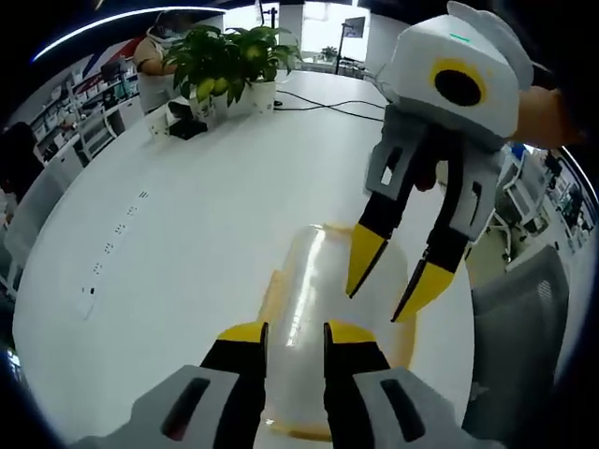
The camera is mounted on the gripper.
Of the two, the point at x=258, y=292 and the point at x=311, y=211, which one is farther back?
For the point at x=258, y=292 versus the point at x=311, y=211, the deeper object is the point at x=311, y=211.
What depth does the camera see the point at x=226, y=249 at (inches)?
From where the picture was taken, the point at x=226, y=249 is about 9.6 inches away.
Distance of the point at x=424, y=200 from camera < 5.5 inches?
No.
Is the point at x=401, y=240 out past 5.6 inches from the camera?
Yes.
What's the length of the vector from the point at x=426, y=341 to the point at x=226, y=249 (inches)?
The direct distance between the point at x=426, y=341 and the point at x=226, y=249 works out to 11.0 inches.
For this image, determine the depth of the point at x=426, y=341. I need it in inches.
Measured from the camera, the point at x=426, y=341 is 6.8 inches away.
